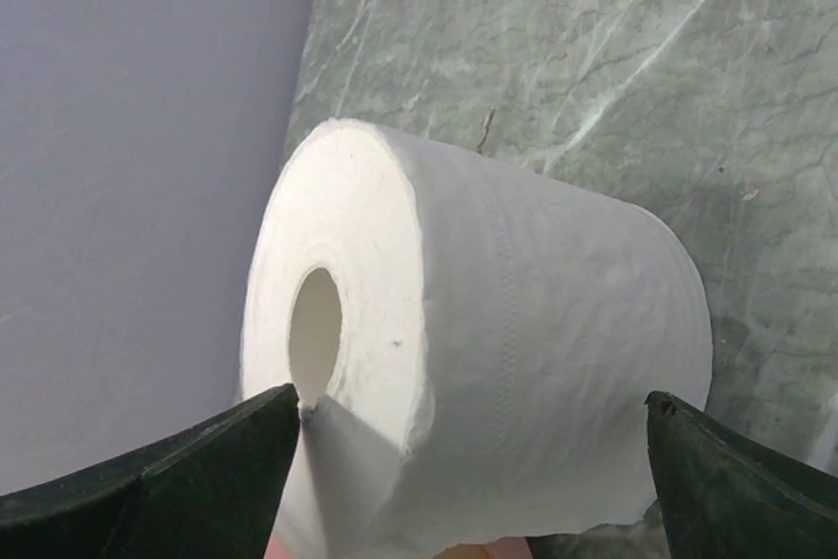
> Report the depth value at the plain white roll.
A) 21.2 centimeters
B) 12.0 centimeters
B) 12.0 centimeters
